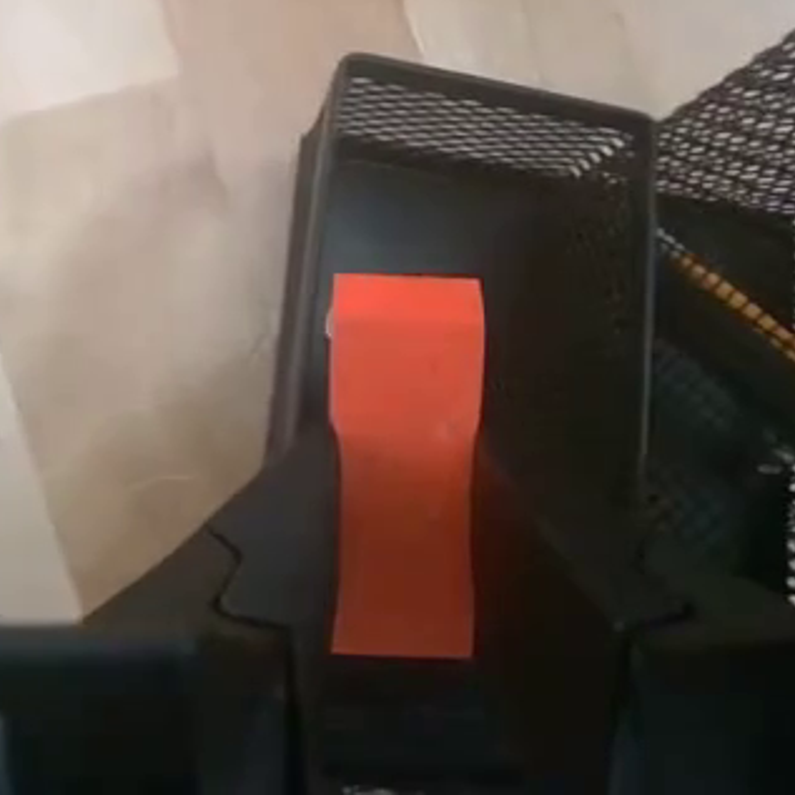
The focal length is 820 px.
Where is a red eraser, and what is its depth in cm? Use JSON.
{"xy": [405, 467], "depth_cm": 9.7}
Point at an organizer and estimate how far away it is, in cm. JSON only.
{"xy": [527, 219], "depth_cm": 15.5}
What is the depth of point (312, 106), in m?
0.158
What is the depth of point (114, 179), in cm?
15.0
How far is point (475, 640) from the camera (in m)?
0.097
